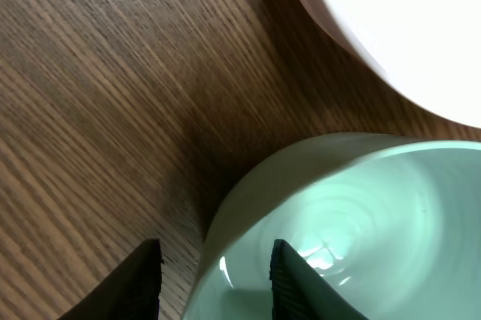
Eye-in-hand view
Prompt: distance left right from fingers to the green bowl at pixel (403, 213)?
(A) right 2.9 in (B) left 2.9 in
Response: (A)

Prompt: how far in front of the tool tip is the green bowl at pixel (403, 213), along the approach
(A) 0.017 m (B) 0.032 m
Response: (B)

